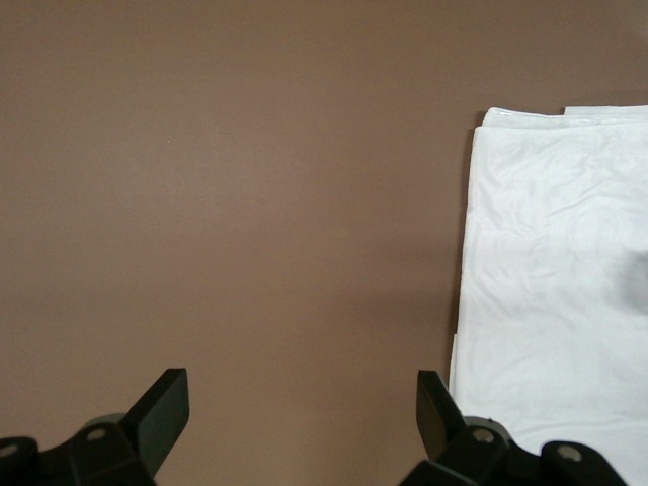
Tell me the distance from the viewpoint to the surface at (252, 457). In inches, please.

Approx. 24.0 inches.

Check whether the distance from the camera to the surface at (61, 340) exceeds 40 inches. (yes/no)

No.

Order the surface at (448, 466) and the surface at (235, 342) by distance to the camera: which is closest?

The surface at (448, 466).

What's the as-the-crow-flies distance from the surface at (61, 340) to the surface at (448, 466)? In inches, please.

Approx. 26.5 inches.

